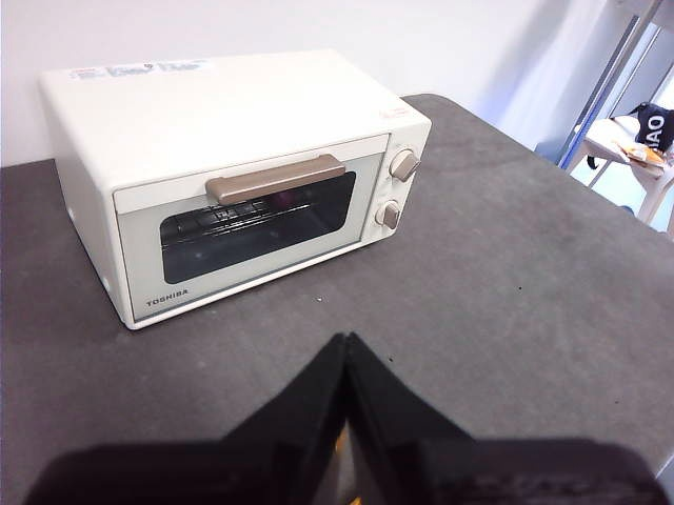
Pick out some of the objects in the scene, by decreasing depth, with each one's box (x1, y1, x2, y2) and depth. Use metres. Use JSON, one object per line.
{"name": "white chair", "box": [569, 116, 674, 237], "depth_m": 1.976}
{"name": "white toaster oven", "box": [41, 50, 431, 329], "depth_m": 0.404}

